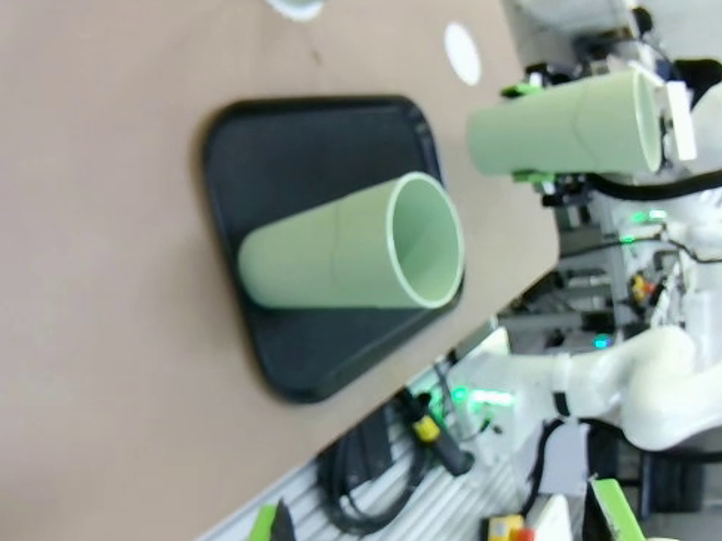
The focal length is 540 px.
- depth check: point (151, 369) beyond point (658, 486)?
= No.
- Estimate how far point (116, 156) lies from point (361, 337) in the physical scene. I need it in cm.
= 29
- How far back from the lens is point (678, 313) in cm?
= 221
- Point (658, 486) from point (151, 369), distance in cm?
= 340
